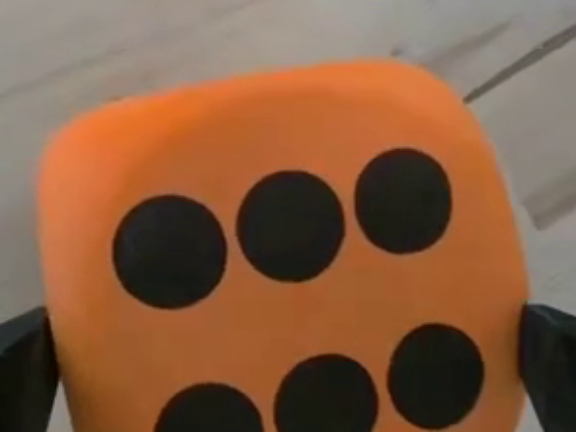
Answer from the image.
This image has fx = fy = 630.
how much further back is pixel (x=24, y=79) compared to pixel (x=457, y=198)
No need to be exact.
Depth difference is 64 millimetres.
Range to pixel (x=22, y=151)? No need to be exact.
Somewhere near 169 millimetres.
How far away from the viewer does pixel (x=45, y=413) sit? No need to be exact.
It's roughly 97 millimetres from the lens.
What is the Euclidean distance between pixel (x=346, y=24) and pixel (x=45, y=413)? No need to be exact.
~133 millimetres
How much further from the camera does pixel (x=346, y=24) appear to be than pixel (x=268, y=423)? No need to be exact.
85 millimetres farther.
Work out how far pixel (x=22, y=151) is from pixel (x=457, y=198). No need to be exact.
120 millimetres
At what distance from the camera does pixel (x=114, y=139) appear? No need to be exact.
95 millimetres from the camera.
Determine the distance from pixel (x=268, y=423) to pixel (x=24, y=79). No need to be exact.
Just about 121 millimetres.
